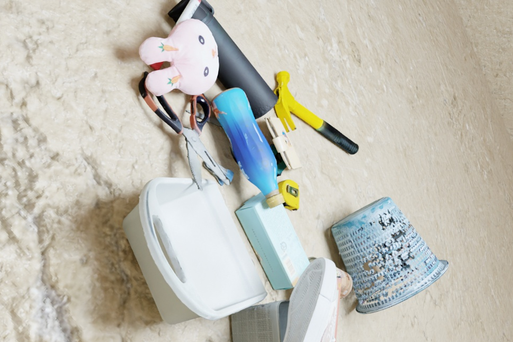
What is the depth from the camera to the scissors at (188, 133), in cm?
78.5
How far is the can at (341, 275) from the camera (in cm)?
99.4
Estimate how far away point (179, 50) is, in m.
0.754
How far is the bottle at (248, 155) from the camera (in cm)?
85.5
